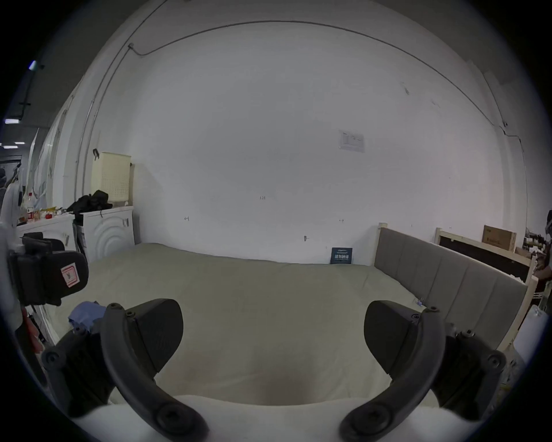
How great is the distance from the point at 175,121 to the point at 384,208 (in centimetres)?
198.0

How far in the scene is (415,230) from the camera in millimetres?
1161

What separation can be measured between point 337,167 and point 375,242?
26.67 inches

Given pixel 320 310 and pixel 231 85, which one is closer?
pixel 320 310

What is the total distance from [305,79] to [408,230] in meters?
1.611

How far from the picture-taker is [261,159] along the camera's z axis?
1154 millimetres

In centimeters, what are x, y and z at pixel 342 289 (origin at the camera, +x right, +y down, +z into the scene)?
(35.6, 36.5, 78.3)

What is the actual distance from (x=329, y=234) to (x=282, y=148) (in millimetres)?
741

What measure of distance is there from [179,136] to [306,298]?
1.543 meters

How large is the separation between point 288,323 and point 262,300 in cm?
17.7

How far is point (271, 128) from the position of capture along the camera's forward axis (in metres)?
1.120

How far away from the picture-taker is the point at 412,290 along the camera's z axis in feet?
1.997

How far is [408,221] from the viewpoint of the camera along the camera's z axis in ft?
3.794

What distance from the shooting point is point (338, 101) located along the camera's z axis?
1.063 metres

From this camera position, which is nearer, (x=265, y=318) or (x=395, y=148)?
(x=265, y=318)

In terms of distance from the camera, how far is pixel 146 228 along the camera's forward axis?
1.267m

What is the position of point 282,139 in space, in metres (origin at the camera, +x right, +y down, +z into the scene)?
(0.048, -0.617, 1.129)

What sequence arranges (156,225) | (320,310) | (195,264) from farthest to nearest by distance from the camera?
1. (156,225)
2. (195,264)
3. (320,310)

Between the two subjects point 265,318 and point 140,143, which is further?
point 140,143

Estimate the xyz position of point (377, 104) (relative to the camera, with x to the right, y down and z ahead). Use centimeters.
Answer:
(91.7, -105.1, 104.1)

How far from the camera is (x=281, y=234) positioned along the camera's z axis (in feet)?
3.990

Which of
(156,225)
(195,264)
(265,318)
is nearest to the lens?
(265,318)

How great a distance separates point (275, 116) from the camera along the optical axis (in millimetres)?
1104
